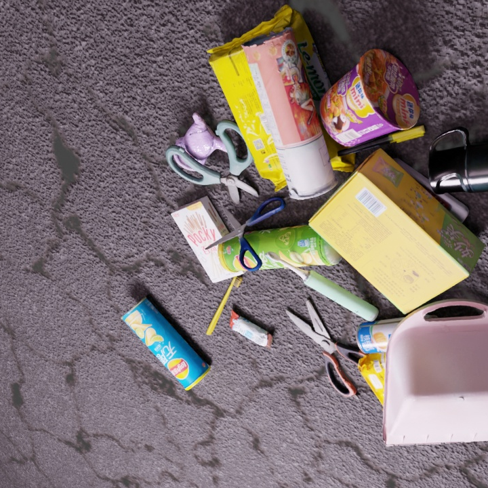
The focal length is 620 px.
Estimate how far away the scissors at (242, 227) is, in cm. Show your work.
Opposite edges: (207, 249), (274, 197)
Physical span parallel to the image plane: about 14.3 cm
Span in pixels = sqrt((274 - 207)^2 + (249 - 197)^2) = 85 px
Depth = focal length * physical span / span in pixels = 620 * 14.3 / 85 = 104.3 cm
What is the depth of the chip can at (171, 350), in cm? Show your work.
Opposite edges: (133, 307), (200, 380)
Physical span parallel to the image plane: about 21.3 cm
Span in pixels = sqrt((200 - 133)^2 + (380 - 307)^2) = 99 px
Depth = focal length * physical span / span in pixels = 620 * 21.3 / 99 = 133.4 cm
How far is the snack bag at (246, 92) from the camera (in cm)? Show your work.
Opposite edges: (278, 10), (349, 171)
Physical span parallel to the image plane: about 25.8 cm
Span in pixels = sqrt((349 - 278)^2 + (171 - 10)^2) = 176 px
Depth = focal length * physical span / span in pixels = 620 * 25.8 / 176 = 90.9 cm
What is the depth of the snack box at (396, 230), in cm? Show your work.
Opposite edges: (343, 183), (452, 286)
Physical span parallel to the image plane: about 22.0 cm
Span in pixels = sqrt((452 - 343)^2 + (286 - 183)^2) = 150 px
Depth = focal length * physical span / span in pixels = 620 * 22.0 / 150 = 90.9 cm
